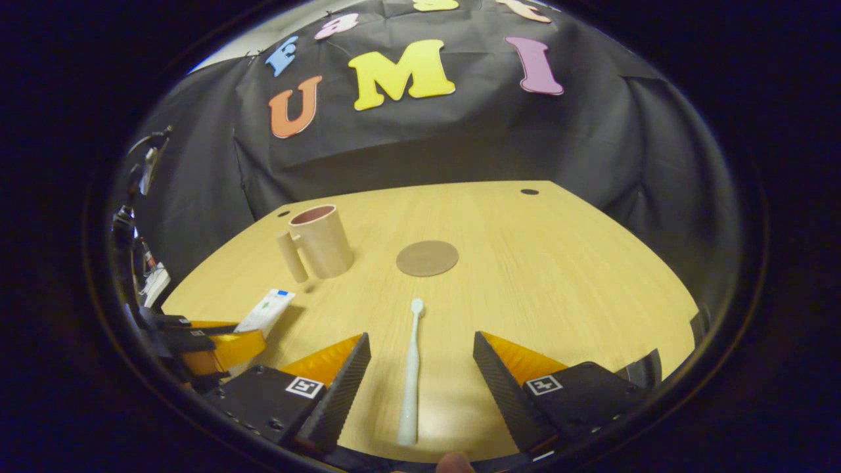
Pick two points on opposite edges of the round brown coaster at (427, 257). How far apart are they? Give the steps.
Physical size: about 8.6 cm
Opposite edges: (396, 260), (458, 256)
Size in the image = sqrt((458 - 396)^2 + (260 - 256)^2) = 62 px
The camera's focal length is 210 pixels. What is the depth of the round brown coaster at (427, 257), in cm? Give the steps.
Distance = focal length * physical size / size in the image = 210 * 8.6 / 62 = 29.1 cm
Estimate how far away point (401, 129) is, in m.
0.589
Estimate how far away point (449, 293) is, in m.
0.223
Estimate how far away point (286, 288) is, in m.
0.256
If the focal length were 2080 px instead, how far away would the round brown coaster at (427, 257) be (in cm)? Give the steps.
Distance = focal length * physical size / size in the image = 2080 * 8.6 / 62 = 288.5 cm
